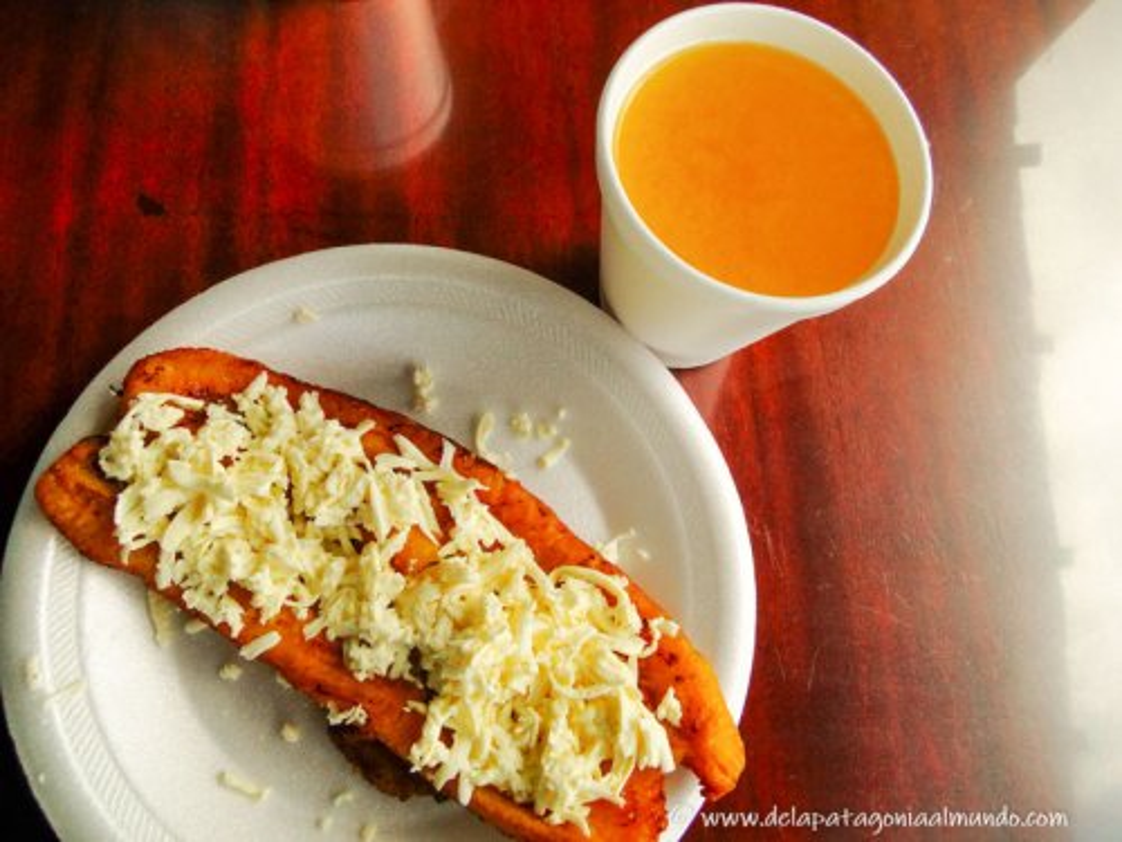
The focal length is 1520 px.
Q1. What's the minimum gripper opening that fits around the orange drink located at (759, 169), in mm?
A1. 79 millimeters

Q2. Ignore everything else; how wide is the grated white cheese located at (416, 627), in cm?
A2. 8.7 centimeters

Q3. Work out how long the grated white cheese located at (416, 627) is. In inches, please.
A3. 6.5 inches

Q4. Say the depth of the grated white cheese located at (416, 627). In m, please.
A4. 0.384 meters

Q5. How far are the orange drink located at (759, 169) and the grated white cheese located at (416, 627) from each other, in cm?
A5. 15.1 centimeters

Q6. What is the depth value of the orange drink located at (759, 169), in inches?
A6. 16.0 inches

